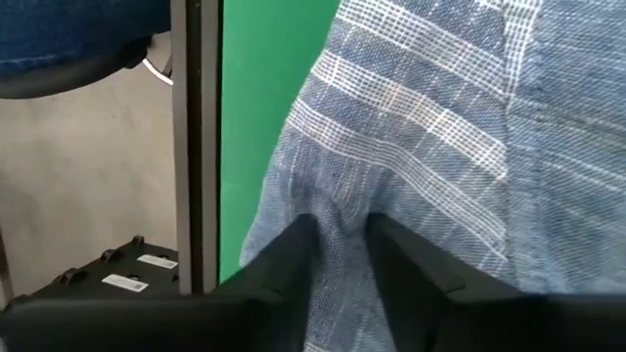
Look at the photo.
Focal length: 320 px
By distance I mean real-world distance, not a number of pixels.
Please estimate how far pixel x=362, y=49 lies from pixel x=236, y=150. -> 6.1 cm
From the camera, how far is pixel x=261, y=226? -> 10.7 cm
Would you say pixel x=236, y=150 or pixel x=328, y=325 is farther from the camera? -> pixel x=236, y=150
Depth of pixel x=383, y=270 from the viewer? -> 8.8 cm
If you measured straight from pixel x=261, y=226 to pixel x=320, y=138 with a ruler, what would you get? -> 3.7 cm
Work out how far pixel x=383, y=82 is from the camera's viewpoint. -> 8.6 cm
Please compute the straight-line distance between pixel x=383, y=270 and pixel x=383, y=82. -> 5.2 cm
